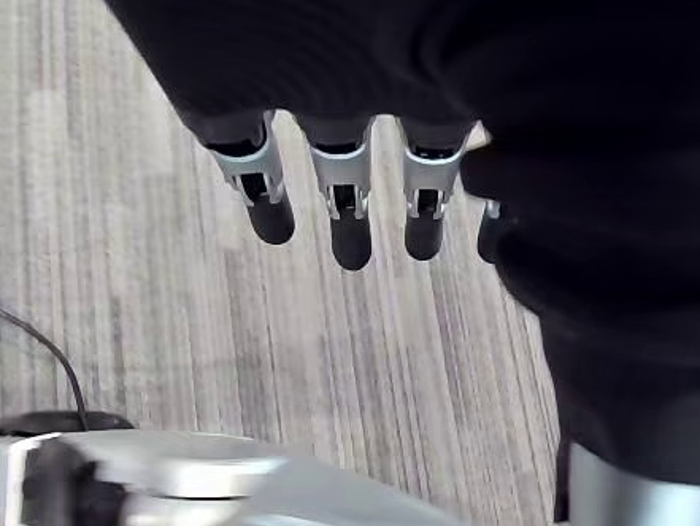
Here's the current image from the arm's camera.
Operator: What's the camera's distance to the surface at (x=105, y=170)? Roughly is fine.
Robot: The depth is 62 cm.
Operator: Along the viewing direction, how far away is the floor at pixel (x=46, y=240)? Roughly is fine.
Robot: About 60 cm.
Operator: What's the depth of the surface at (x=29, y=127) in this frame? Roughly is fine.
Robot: I'd estimate 62 cm.
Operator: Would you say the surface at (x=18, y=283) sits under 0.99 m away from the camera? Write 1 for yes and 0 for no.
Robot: 1
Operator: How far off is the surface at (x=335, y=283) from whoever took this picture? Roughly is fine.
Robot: Looks like 63 cm.
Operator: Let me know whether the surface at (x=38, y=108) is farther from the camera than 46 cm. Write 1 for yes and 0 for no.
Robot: 1
